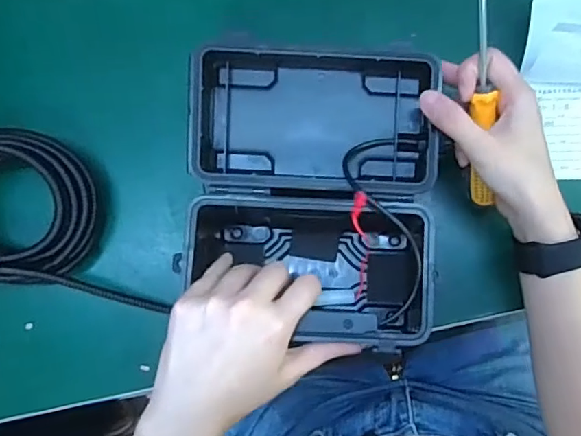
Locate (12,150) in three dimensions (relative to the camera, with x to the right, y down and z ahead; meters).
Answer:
(-0.207, -0.051, 0.441)

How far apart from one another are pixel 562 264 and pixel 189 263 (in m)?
0.268

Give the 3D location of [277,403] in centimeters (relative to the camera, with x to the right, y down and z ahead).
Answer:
(-1.3, 20.5, 59.2)

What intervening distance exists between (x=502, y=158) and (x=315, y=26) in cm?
22.0

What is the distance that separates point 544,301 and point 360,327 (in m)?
0.146

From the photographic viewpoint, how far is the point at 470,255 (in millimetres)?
466

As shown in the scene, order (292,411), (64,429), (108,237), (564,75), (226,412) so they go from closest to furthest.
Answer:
(226,412) < (564,75) < (108,237) < (292,411) < (64,429)

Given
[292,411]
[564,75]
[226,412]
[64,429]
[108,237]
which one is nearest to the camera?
[226,412]

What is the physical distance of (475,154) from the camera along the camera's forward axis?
359 mm

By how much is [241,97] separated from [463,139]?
0.556ft

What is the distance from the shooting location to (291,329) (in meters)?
0.356

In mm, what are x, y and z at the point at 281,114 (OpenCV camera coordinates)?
(-5, -79, 418)

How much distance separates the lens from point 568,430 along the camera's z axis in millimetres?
371

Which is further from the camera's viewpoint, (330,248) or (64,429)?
(64,429)

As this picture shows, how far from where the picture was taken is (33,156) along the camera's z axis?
0.439m

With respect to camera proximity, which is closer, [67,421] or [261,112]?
[261,112]

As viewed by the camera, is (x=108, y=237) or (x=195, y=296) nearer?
(x=195, y=296)

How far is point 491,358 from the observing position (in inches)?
22.41

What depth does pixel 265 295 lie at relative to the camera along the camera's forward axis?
0.359m

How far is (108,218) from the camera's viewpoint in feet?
1.578

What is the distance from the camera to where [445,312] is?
0.473 meters

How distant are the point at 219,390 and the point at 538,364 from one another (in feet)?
0.808

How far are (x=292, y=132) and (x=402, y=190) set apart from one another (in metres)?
0.099
